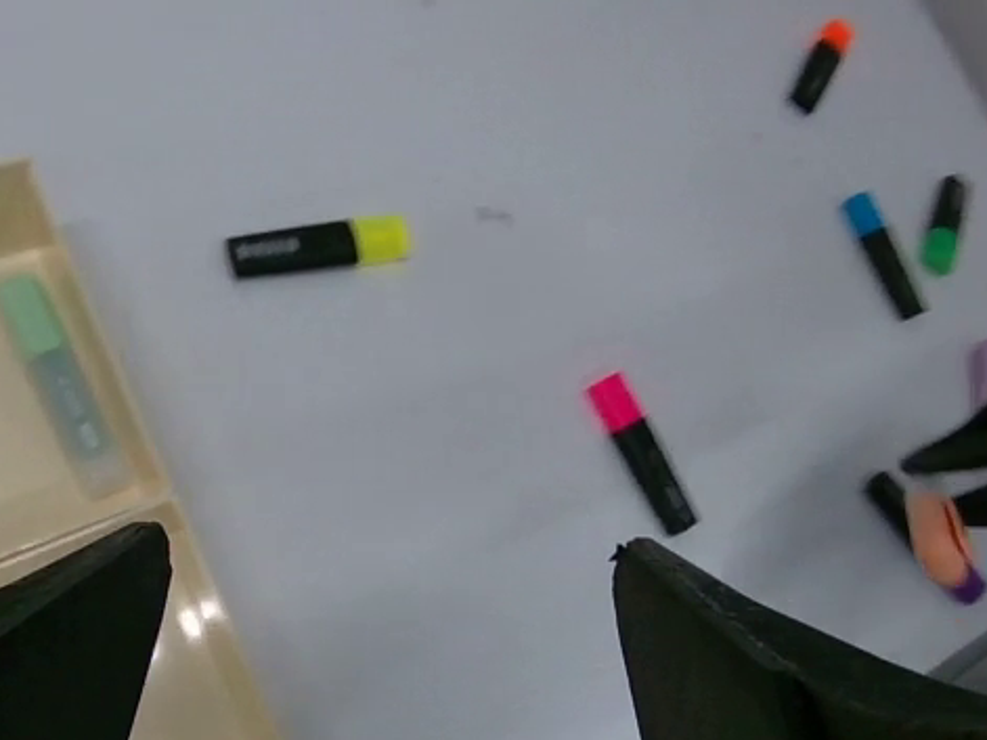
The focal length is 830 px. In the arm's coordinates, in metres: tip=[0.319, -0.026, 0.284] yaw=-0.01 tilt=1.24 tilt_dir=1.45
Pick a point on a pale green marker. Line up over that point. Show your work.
Pale green marker: at (53, 378)
Spot straight below the gripper: (229, 669)
Gap right in the picture ≈ -0.095 m
Gap up in the picture ≈ 0.133 m
Picture right, in the arm's axes = (cos(yaw), sin(yaw)) = (cos(-0.01), sin(-0.01)) = (1.000, -0.010)
Picture up, in the arm's axes = (-sin(yaw), cos(yaw)) = (0.010, 1.000)
Move = gap right * picture right + gap up * picture up = -0.095 * (1.000, -0.010) + 0.133 * (0.010, 1.000) = (-0.094, 0.134) m
Target = tip + move = (0.319, -0.026) + (-0.094, 0.134) = (0.225, 0.108) m
Length of the move = sqrt((-0.094)^2 + 0.134^2) = 0.164 m
Lined up before moving (within 0.02 m)? 0.164 >= 0.02, so no
